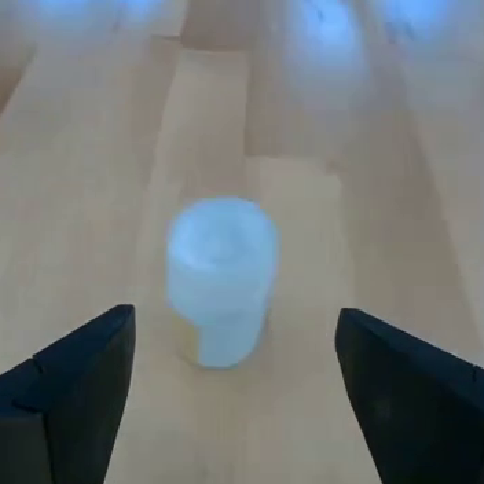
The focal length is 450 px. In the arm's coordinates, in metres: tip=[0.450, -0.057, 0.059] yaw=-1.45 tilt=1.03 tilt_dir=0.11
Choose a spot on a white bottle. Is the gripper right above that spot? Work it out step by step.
White bottle: pixel (222, 279)
Where the gripper would land: (225, 414)
Gap right in the picture ≈ -0.003 m
Gap up in the picture ≈ 0.016 m
Picture right, in the arm's axes = (cos(yaw), sin(yaw)) = (cos(-1.45), sin(-1.45)) = (0.121, -0.993)
Picture up, in the arm's axes = (-sin(yaw), cos(yaw)) = (0.993, 0.121)
Move = gap right · picture right + gap up · picture up = -0.003 · (0.121, -0.993) + 0.016 · (0.993, 0.121) = (0.016, 0.005) m
New position = tip + move = (0.450, -0.057) + (0.016, 0.005) = (0.466, -0.052) m
Distance to move = √(0.016² + 0.005²) = 0.017 m
Lined up (within 0.02 m)? 0.017 < 0.02, so yes
